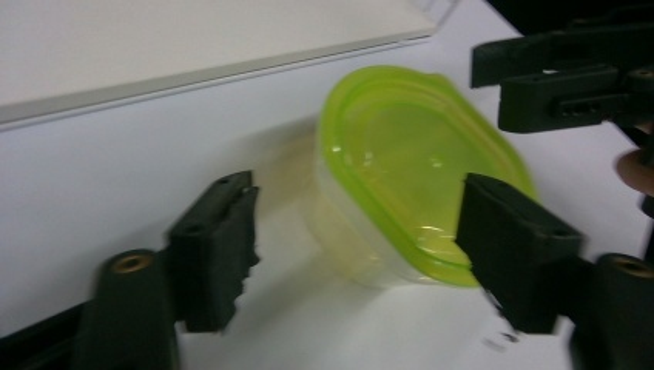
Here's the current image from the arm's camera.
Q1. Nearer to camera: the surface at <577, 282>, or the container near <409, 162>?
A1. The surface at <577, 282>.

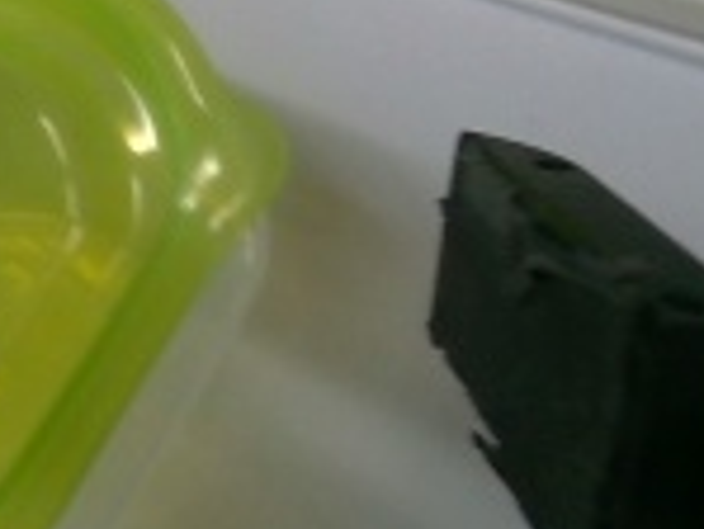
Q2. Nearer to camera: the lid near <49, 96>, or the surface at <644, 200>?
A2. The lid near <49, 96>.

